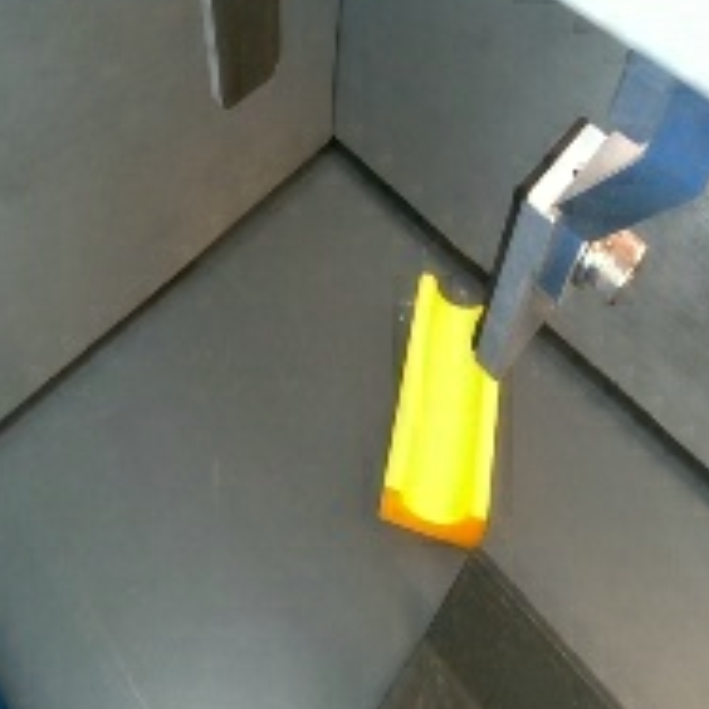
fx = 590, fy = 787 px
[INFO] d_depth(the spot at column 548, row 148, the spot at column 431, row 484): 4.7cm
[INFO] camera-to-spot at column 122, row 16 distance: 31.6cm
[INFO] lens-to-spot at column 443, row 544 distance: 29.4cm
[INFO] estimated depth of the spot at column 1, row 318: 29.5cm
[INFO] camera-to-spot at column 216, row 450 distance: 30.8cm
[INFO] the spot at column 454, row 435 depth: 30.3cm
